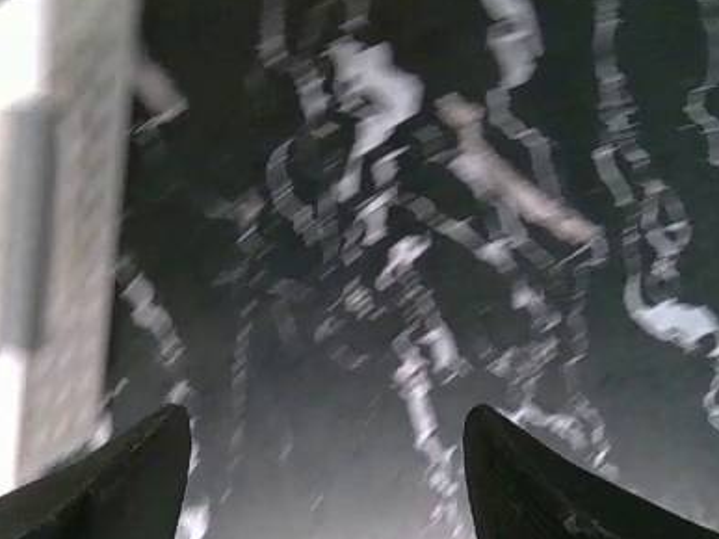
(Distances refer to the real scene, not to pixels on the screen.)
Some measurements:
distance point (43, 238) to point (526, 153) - 171mm
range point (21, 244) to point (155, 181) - 86mm
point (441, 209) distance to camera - 281mm
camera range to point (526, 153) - 273mm
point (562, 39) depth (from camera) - 268mm
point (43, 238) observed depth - 229mm
